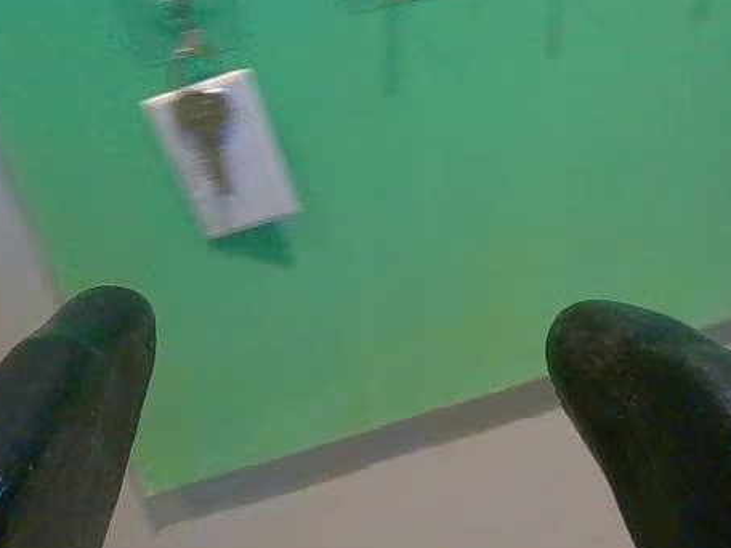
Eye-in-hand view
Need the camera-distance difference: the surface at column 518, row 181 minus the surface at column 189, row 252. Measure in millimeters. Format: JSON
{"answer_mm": 52}

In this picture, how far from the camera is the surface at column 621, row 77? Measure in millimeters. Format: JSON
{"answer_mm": 373}

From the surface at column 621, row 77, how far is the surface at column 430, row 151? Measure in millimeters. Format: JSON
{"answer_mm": 118}

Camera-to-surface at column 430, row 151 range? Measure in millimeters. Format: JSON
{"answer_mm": 353}

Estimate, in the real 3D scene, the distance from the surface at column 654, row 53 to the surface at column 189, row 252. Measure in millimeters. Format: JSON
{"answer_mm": 278}

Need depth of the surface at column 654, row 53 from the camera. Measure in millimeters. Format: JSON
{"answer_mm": 373}

